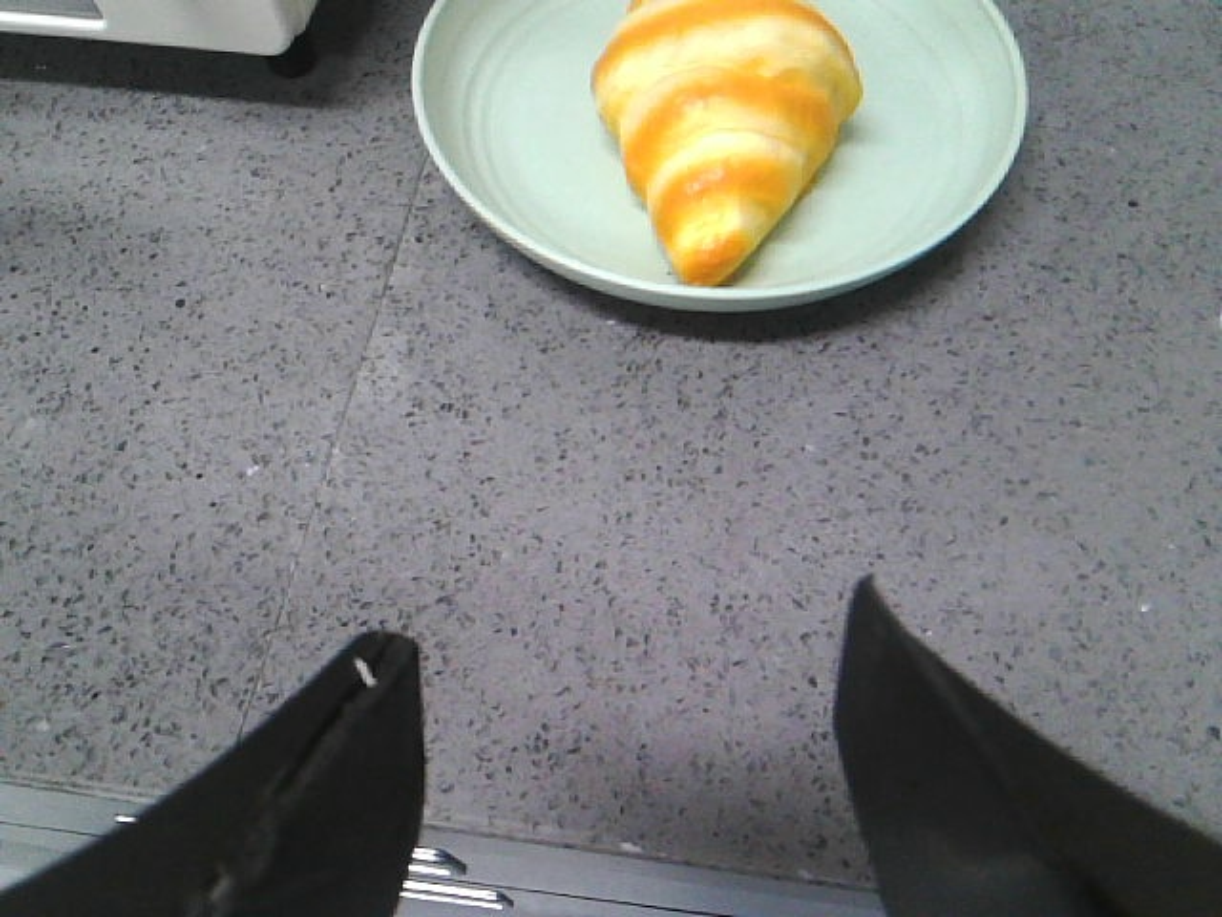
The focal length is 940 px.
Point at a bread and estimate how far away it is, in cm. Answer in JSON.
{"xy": [722, 96], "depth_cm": 27.5}
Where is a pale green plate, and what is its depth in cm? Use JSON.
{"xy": [506, 119], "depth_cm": 32.6}
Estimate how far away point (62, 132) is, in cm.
33.4
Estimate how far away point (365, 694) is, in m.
0.10
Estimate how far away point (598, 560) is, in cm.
25.0
